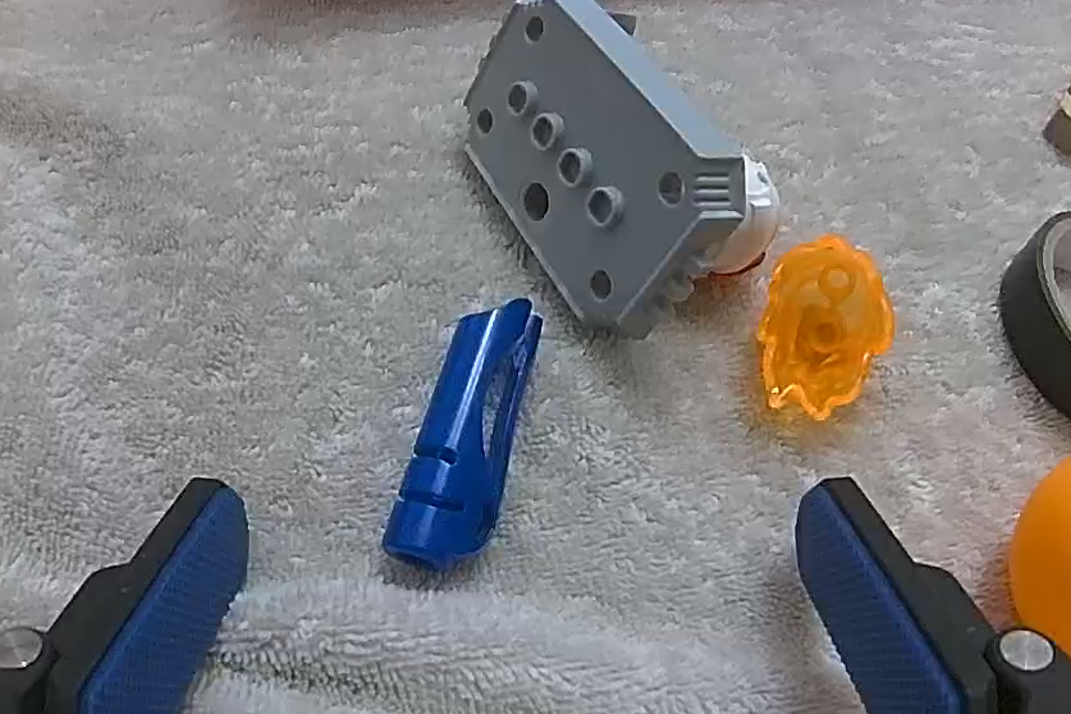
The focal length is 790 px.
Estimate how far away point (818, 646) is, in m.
0.111
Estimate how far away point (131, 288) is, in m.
0.145
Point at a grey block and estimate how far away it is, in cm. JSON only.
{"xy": [605, 166], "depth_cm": 13.6}
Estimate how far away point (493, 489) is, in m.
0.122
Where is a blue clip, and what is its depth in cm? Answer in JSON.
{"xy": [442, 518], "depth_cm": 11.4}
